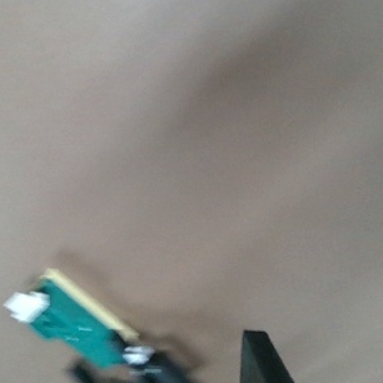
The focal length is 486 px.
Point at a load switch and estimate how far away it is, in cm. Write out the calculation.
Position in the image: (68, 316)
Endpoints: (32, 290), (123, 362)
Apparent size = √((123 − 32)² + (362 − 290)²) = 116 px
Actual size ≈ 12.1 cm
Distance = focal length × actual size ÷ apparent size = 486 × 12.1 ÷ 116 = 50.7 cm
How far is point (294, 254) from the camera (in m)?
0.466
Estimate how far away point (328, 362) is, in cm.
50.9
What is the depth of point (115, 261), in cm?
49.7
